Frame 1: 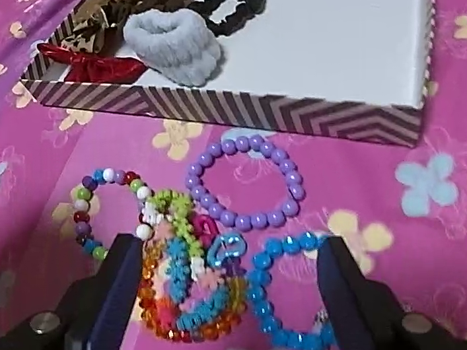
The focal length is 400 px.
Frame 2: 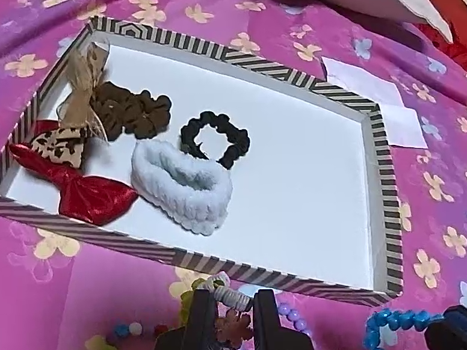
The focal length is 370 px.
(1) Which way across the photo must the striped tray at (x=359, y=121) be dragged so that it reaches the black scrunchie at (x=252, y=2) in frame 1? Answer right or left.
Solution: Left
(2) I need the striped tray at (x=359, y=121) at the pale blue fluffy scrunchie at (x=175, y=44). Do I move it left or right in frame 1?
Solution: Left
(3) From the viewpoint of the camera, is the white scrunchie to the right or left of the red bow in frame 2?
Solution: Right
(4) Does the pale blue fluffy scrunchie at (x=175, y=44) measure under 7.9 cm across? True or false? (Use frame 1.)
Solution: True
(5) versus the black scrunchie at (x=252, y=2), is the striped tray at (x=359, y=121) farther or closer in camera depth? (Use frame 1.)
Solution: Closer
